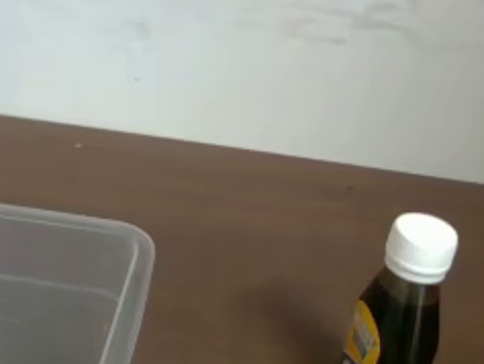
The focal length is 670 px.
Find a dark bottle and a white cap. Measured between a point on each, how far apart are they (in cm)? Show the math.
Dark bottle: at (393, 338), depth ≈ 30.9 cm
White cap: at (425, 238), depth ≈ 29.4 cm
Difference in the image plane ≈ 4.8 cm
Depth difference = 30.9 - 29.4 = 1.5 cm
Distance = sqrt(difference in the image plane^2 + depth difference^2) = sqrt(4.8^2 + 1.5^2) = 5.0 cm
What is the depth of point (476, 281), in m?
0.502
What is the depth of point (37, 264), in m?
0.285
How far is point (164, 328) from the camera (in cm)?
38.5
